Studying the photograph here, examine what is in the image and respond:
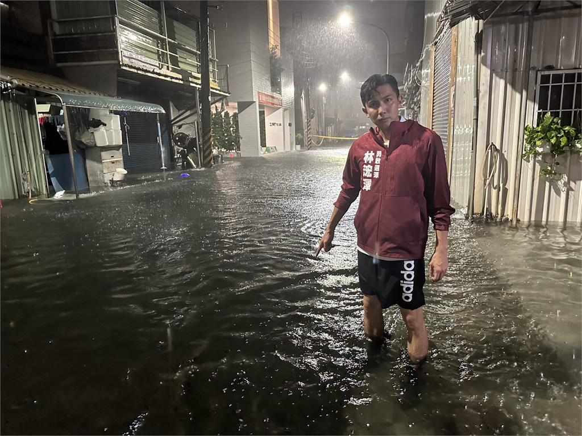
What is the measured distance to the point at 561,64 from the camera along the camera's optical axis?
6.07 metres

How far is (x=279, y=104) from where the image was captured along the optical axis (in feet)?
123

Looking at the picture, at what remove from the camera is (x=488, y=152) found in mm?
6746

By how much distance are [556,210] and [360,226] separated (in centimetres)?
534

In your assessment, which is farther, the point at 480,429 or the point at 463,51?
the point at 463,51

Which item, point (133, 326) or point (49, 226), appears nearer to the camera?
point (133, 326)

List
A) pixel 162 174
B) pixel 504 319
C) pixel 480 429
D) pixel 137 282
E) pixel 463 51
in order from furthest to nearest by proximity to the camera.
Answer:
pixel 162 174
pixel 463 51
pixel 137 282
pixel 504 319
pixel 480 429

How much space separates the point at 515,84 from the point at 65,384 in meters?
7.11

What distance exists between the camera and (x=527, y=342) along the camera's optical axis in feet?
10.9

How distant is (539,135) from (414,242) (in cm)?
468

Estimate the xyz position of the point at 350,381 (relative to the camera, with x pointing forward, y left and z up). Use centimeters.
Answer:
(288, -43, -117)

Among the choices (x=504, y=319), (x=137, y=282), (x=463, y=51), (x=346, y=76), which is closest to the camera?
(x=504, y=319)

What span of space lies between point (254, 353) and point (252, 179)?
12.5m

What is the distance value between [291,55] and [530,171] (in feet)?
133

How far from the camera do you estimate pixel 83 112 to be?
13250mm

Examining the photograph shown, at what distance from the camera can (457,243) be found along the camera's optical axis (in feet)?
19.8

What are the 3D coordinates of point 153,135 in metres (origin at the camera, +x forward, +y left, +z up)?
(20.58, 7.07, 4.21)

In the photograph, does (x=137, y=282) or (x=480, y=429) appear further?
(x=137, y=282)

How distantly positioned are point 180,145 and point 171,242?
50.3ft

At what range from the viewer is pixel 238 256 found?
5.84 metres

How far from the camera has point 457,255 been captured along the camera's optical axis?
5.54m

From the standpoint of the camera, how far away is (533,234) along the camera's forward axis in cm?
627

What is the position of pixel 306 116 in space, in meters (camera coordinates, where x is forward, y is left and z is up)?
(47.91, -1.80, 12.19)
